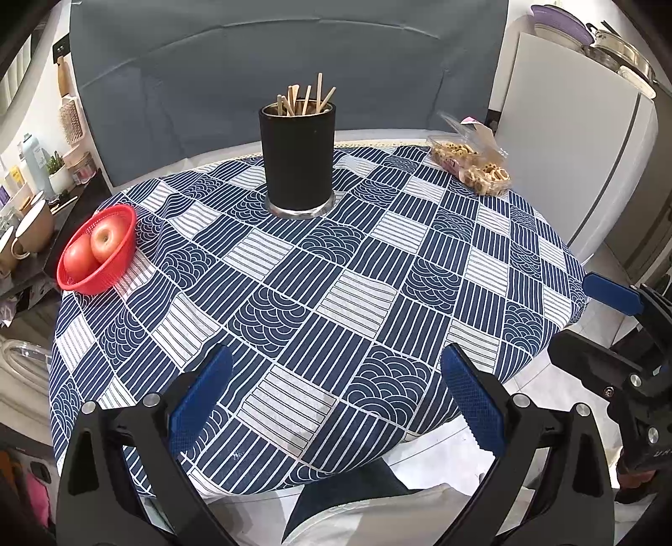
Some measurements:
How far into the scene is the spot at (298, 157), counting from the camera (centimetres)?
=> It's 31.7 cm away.
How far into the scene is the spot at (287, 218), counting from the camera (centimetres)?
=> It's 39.1 cm away.
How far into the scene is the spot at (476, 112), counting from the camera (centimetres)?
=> It's 66.2 cm away.
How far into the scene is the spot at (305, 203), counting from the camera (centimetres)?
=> It's 38.0 cm away.
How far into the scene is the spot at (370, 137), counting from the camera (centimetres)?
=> It's 65.0 cm away.
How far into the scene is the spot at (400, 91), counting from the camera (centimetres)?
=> It's 56.3 cm away.
